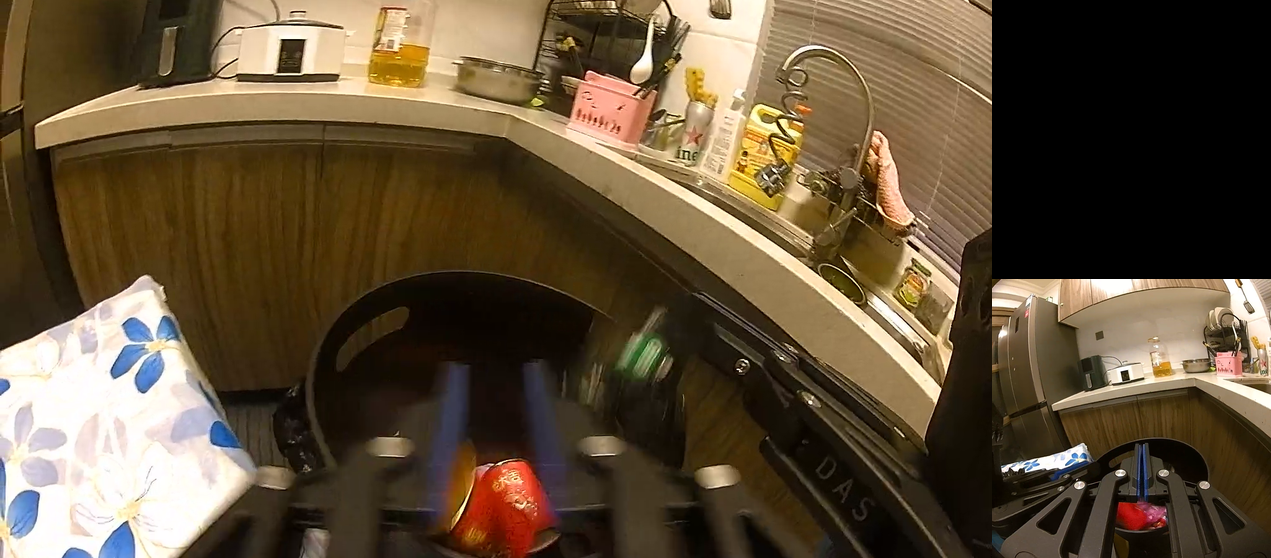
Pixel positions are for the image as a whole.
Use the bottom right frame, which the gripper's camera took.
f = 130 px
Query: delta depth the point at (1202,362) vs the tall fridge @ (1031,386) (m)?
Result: 0.145
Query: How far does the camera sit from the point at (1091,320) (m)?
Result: 1.022
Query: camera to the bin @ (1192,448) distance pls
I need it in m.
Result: 0.233
